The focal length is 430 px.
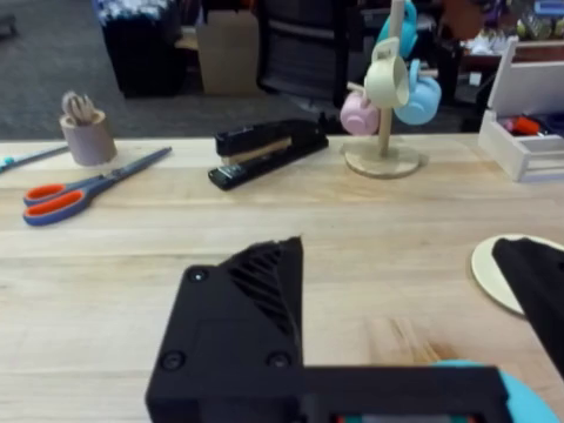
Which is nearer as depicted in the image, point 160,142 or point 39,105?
point 160,142

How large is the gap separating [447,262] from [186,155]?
391mm

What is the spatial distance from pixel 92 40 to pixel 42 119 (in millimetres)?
1969

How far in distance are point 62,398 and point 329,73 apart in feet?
4.390

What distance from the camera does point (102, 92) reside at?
3245 mm

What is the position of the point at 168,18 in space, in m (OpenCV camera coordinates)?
(-0.794, -1.359, 3.067)

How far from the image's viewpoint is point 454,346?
0.341 m

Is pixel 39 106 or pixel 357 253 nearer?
pixel 357 253

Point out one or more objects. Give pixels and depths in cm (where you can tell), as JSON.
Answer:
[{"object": "turquoise plate", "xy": [526, 403], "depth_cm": 29.1}, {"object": "cream plate", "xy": [498, 273]}]

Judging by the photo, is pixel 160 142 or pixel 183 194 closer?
pixel 183 194

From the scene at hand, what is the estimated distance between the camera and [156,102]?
3043 millimetres

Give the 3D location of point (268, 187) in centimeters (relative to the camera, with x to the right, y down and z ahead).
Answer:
(-1.7, -3.1, 55.2)

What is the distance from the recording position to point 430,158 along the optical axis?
0.594 meters

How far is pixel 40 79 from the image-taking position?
3.503m

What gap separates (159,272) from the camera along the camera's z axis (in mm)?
431

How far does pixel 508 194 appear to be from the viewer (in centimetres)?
51.3

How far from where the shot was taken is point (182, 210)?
515mm

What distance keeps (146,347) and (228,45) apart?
2.877 metres
